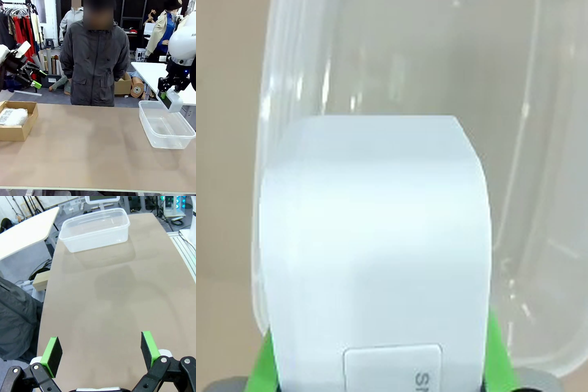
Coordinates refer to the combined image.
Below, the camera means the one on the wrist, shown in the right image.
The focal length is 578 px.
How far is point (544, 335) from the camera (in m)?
0.35
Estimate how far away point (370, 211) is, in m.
0.10
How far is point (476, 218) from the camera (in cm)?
10.4
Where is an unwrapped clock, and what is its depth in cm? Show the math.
Pixel: (372, 293)
Endpoints: (266, 321), (486, 321)
Size in pixels = 486 − 266 = 220 px
Actual size ≈ 4.3 cm
Distance = focal length × actual size / size in pixels = 578 × 4.3 / 220 = 11.3 cm
